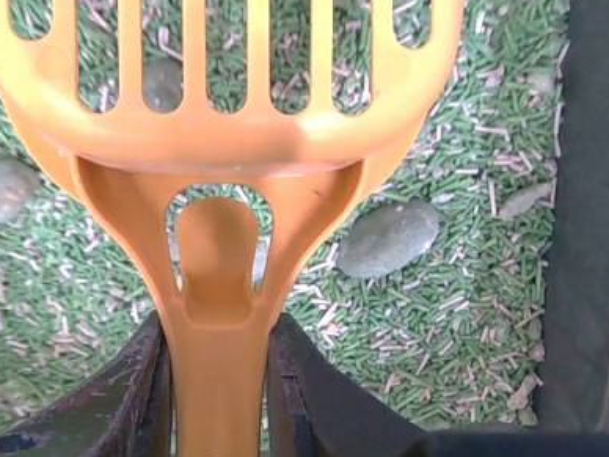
What's the camera's distance to the point at x=496, y=385? Round it. Tell me briefly. About 0.22 metres.
What distance separates the point at x=311, y=247 from the camera? Round it. Tell me briefly. Roughly 0.12 metres from the viewpoint.
I'd like the distance from the camera to the point at x=16, y=366. Round it. Answer in a sentence. It's roughly 0.22 metres from the lens.
